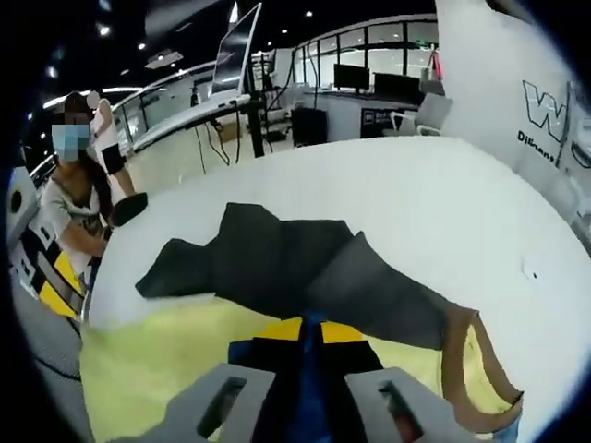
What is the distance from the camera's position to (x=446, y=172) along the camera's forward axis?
0.327m

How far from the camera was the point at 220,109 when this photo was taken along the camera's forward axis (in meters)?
0.305

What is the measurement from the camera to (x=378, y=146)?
0.418m

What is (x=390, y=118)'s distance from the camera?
1.657 metres

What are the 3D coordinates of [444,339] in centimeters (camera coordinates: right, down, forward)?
(10.7, 8.5, 10.5)

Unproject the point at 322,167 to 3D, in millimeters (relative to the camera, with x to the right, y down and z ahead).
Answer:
(29, -109, 327)

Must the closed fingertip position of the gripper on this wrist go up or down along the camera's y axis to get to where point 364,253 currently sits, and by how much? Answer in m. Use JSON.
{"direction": "up", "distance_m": 0.035}

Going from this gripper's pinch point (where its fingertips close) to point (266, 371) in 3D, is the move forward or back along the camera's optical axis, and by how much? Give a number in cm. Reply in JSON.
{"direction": "back", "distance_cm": 7.1}

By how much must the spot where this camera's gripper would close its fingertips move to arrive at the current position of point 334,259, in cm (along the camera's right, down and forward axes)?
(1.2, -3.1, 2.9)

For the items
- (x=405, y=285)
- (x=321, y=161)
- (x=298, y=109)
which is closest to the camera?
(x=405, y=285)

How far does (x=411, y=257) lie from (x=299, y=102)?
2.772 meters

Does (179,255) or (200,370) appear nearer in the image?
(200,370)

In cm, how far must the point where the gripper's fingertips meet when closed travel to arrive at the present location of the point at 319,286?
2.2

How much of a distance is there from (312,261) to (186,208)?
22.4 cm

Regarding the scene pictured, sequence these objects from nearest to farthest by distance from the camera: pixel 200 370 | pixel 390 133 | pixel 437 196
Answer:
pixel 200 370 < pixel 437 196 < pixel 390 133

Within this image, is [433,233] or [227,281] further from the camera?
[433,233]

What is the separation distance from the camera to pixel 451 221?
0.212 meters

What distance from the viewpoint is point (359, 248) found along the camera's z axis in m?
0.166

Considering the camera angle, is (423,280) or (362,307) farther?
(423,280)

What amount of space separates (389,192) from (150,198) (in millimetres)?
442

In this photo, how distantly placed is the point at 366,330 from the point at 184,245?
209 millimetres

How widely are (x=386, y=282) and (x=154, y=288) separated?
228mm

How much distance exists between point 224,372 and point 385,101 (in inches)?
84.97

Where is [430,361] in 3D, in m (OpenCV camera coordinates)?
(0.091, 0.095, 0.096)

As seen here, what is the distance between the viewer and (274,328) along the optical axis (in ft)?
0.307

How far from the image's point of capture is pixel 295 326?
0.314 feet

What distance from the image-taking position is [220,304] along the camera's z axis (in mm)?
142
